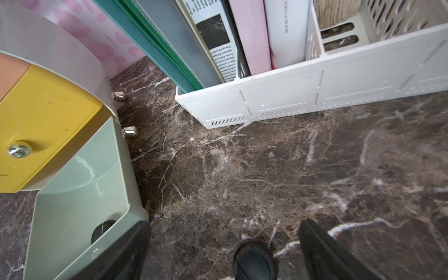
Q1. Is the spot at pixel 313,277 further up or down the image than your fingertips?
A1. down

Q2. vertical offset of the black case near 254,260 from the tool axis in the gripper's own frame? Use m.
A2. down by 0.099 m

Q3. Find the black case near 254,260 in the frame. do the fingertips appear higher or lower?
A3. higher

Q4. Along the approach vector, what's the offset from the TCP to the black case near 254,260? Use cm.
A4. around 3.6 cm

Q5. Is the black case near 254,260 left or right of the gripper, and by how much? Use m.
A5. right by 0.035 m

